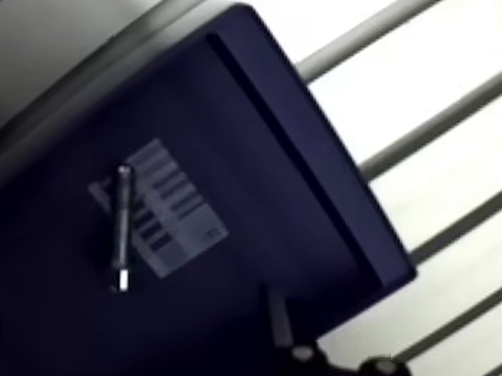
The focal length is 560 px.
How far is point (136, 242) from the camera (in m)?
0.228
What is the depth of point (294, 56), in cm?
20.4
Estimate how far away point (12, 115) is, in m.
0.209
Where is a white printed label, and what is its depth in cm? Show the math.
Position in the image: (181, 229)
Edges: (136, 180), (195, 256)
Size in the image = sqrt((195 - 136)^2 + (256 - 180)^2) = 96 px
True size ≈ 4.1 cm
Depth = focal length * true size / size in the image = 560 * 4.1 / 96 = 23.9 cm
